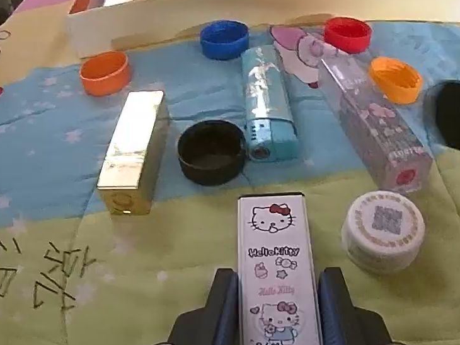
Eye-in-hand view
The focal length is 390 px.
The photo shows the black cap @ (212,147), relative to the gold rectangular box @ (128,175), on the right.
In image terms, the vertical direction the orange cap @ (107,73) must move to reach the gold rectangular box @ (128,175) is down.
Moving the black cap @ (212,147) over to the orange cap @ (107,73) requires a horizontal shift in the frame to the left.
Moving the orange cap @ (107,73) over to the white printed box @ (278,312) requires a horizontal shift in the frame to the right.
